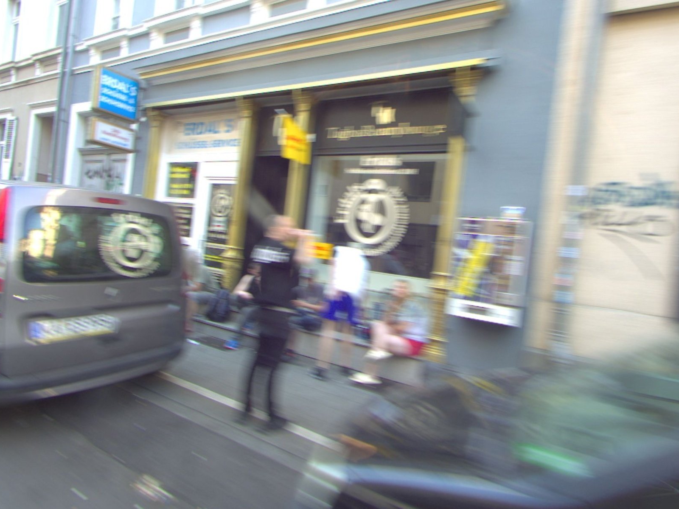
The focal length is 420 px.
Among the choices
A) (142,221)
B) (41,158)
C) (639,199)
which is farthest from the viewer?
(41,158)

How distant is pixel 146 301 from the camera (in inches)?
143

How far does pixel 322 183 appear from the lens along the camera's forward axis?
21.2 feet

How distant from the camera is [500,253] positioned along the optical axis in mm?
4160

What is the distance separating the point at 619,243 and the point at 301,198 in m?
3.96

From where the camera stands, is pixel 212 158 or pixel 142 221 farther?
pixel 212 158

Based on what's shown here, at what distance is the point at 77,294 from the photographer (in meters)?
3.17

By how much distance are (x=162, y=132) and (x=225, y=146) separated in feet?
5.50

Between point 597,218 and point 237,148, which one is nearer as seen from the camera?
point 597,218

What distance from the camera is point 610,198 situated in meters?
3.98

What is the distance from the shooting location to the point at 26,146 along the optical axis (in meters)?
11.1

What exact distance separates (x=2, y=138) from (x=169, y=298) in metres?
12.4

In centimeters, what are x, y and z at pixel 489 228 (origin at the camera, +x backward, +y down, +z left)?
(-426, -26, -154)

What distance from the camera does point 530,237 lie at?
14.0 ft

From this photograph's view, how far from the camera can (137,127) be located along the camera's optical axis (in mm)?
8275

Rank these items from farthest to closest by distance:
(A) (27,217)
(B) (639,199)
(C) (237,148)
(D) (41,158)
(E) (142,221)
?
(D) (41,158), (C) (237,148), (B) (639,199), (E) (142,221), (A) (27,217)

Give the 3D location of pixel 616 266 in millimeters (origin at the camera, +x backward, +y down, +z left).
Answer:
(-3892, 105, -2650)

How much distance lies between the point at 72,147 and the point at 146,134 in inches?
111

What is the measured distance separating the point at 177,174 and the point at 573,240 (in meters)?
7.19

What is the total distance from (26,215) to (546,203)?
14.6 ft

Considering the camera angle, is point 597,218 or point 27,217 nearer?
point 27,217

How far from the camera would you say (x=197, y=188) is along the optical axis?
8943mm

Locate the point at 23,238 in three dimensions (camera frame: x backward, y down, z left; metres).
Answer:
(-2.91, -0.10, 2.12)
